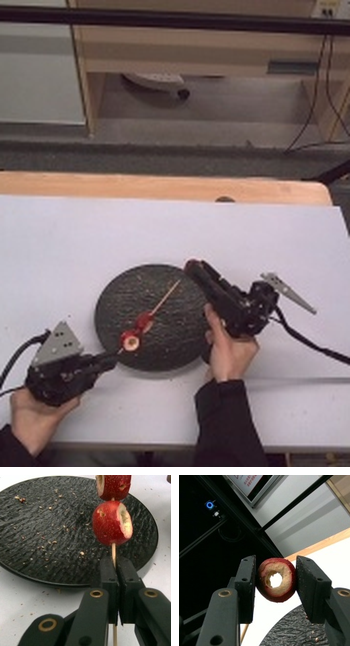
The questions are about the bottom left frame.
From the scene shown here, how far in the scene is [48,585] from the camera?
0.129 m

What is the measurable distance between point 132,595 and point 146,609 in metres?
0.016

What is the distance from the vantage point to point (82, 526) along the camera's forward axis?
20.0 centimetres

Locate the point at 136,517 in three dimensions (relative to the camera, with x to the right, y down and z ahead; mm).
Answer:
(72, -61, 211)

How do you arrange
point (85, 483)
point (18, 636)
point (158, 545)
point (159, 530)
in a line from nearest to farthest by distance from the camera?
point (18, 636), point (158, 545), point (159, 530), point (85, 483)

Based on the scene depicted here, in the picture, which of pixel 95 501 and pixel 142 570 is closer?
pixel 142 570

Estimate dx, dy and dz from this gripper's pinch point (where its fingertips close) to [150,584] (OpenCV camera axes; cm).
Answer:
(5.2, 2.0, 5.1)

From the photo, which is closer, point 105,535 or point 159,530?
point 105,535

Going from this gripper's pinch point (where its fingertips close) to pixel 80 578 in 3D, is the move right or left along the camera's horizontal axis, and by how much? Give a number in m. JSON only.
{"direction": "left", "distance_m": 0.023}

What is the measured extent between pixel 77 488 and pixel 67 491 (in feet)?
0.058

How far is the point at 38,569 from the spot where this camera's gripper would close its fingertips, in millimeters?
68

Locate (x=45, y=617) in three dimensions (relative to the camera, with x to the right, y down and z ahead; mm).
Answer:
(-16, 22, 62)

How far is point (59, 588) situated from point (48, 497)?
14.5 centimetres

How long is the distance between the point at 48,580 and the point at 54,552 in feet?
0.140

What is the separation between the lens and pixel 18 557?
148 millimetres

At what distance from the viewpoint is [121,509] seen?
94 mm

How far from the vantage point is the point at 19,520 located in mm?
190

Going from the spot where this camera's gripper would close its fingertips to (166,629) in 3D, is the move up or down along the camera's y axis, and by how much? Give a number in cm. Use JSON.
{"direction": "down", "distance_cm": 1.6}

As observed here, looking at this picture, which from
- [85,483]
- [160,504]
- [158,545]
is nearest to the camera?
[158,545]

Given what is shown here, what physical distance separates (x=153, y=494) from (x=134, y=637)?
279mm

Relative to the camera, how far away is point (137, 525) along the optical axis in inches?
7.95

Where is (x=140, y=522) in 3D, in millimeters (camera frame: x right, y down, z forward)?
(74, -52, 204)

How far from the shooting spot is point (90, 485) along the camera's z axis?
0.253 m

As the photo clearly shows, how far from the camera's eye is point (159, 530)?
0.224 meters

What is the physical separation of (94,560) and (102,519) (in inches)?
2.82

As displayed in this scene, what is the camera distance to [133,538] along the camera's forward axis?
187 millimetres

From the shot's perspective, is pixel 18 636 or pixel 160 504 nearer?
pixel 18 636
